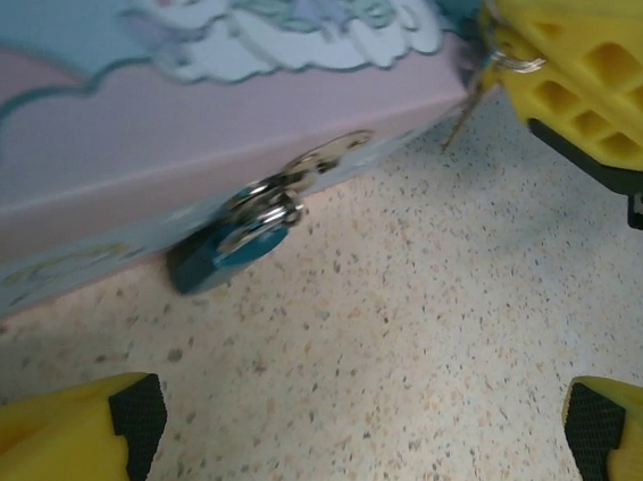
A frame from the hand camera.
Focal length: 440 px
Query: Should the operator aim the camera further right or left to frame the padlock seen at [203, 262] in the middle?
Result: left
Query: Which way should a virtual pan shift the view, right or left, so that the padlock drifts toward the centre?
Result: left
